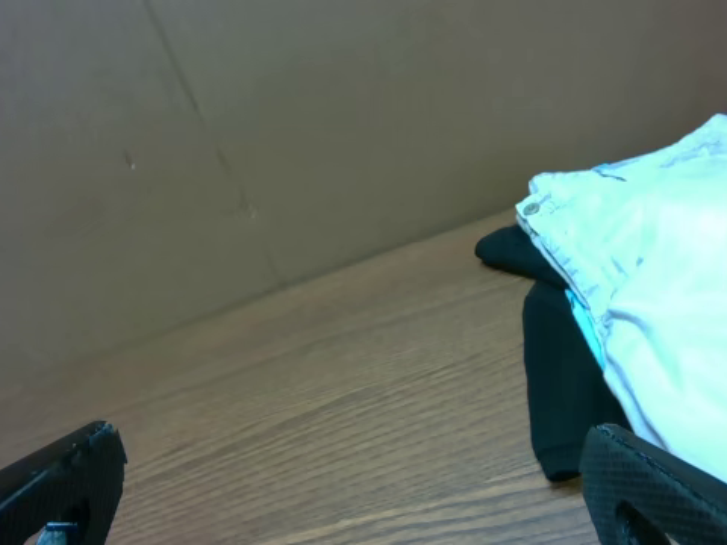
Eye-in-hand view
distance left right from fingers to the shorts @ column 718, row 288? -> Probably 23.0 centimetres to the right.
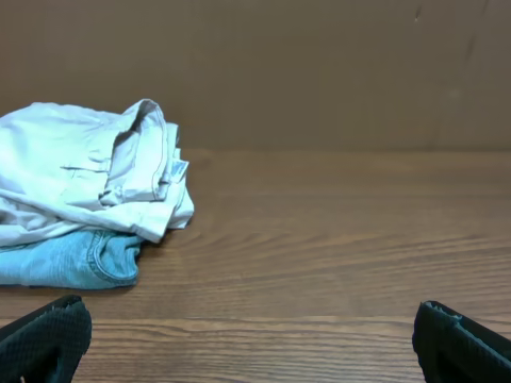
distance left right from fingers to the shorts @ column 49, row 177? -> Probably 22.2 centimetres to the left.
